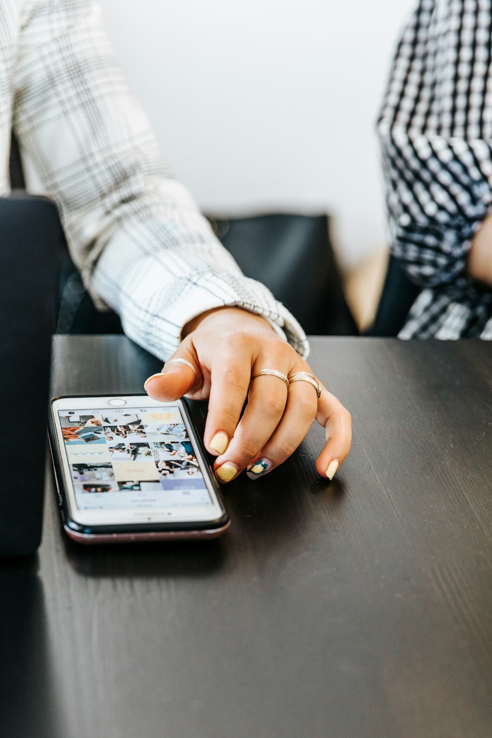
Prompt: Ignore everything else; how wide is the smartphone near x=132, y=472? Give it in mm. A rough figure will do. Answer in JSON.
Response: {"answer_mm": 80}

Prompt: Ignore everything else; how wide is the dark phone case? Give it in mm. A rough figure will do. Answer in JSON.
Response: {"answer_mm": 68}

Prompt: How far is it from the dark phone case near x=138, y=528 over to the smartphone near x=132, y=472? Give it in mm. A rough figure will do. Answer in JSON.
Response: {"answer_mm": 39}

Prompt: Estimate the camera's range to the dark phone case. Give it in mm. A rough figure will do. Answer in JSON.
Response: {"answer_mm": 443}

